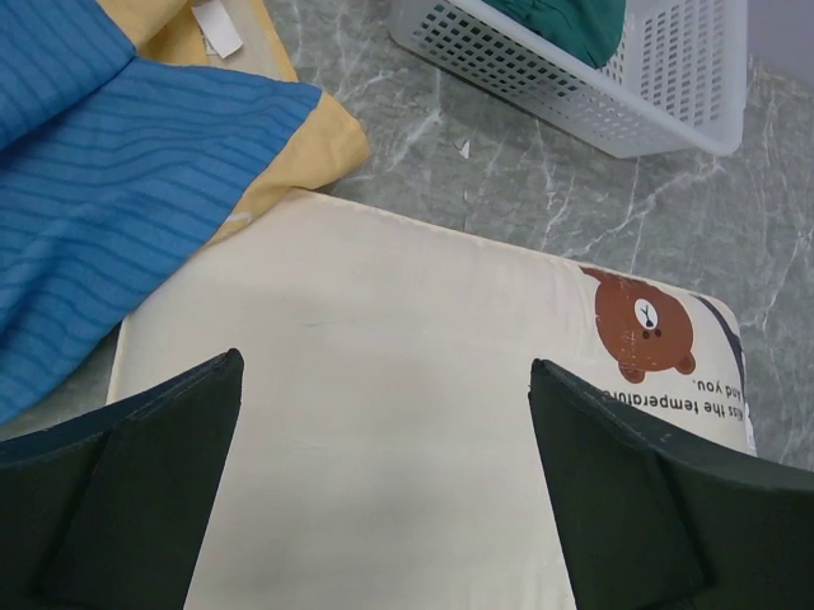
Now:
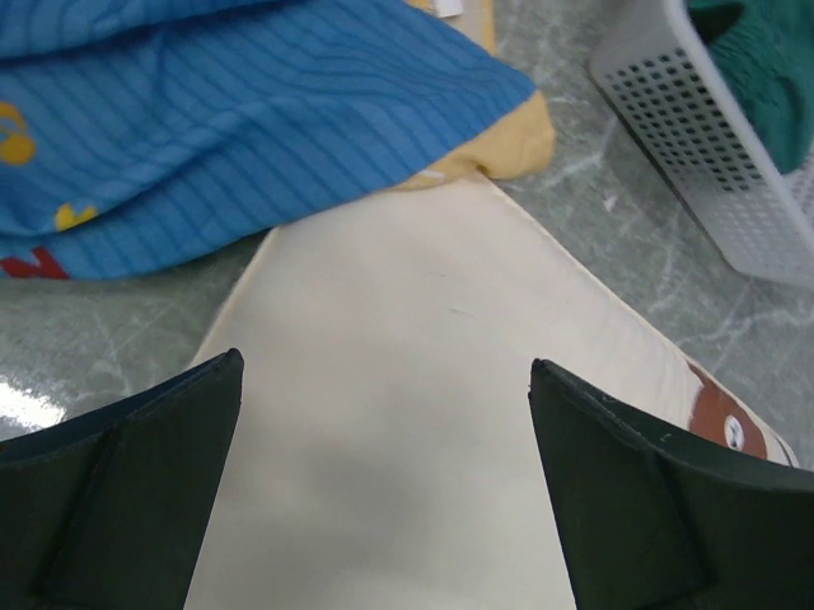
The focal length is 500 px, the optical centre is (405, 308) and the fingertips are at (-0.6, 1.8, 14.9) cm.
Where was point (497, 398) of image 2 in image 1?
[385, 384]
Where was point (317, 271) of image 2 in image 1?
[171, 343]
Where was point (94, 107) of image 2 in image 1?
out of view
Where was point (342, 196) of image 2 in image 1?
[163, 271]
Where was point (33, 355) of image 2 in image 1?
out of view
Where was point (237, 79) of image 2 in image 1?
[51, 200]
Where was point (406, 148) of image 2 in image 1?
[201, 206]
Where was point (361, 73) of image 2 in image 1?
[151, 150]
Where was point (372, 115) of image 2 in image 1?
[158, 190]
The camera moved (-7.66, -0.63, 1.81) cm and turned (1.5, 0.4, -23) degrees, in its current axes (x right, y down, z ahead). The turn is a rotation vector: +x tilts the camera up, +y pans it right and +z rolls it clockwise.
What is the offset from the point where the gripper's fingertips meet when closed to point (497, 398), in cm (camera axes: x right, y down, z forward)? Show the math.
In image 1: (385, 384)
Lens distortion: small
Without the rotation = (385, 384) rotated by (-1.5, -0.4, 23) degrees = (351, 383)
Disparity in x = 351 - 497 = -146 px
Pixels from centre = 351 - 405 = -54 px
Depth = (focal length · move right - pixels from centre · move ahead) / disparity = (500 · (-7.66) - (-54) · 1.81) / (-146) = (-3830 - (-97.74)) / (-146) = -3732.26 / (-146) = 25.6 cm
Right of the camera = (x - centre x) · depth / focal length = (497 - 405) · 25.6 / 500 = 4.7 cm
Down from the camera = (y - centre y) · depth / focal length = (398 - 308) · 25.6 / 500 = 4.6 cm
From the fingertips = (right, down, depth) - fingertips = (4.7, 4.6, 25.6) - (-0.6, 1.8, 14.9) = (5.3, 2.8, 10.7) cm
Between the fingers? no
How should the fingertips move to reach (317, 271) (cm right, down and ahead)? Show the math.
In image 1: (171, 343)
Lens distortion: small
Without the rotation = (171, 343) rotated by (-1.5, -0.4, 23) degrees = (169, 261)
Disparity in x = 169 - 317 = -148 px
Pixels from centre = 169 - 405 = -236 px
Depth = (focal length · move right - pixels from centre · move ahead) / disparity = (500 · (-7.66) - (-236) · 1.81) / (-148) = (-3830 - (-427.16)) / (-148) = -3402.84 / (-148) = 23.0 cm
Right of the camera = (x - centre x) · depth / focal length = (317 - 405) · 23.0 / 500 = -4.0 cm
Down from the camera = (y - centre y) · depth / focal length = (271 - 308) · 23.0 / 500 = -1.7 cm
From the fingertips = (right, down, depth) - fingertips = (-4.0, -1.7, 23.0) - (-0.6, 1.8, 14.9) = (-3.4, -3.5, 8.1) cm
Between the fingers? no
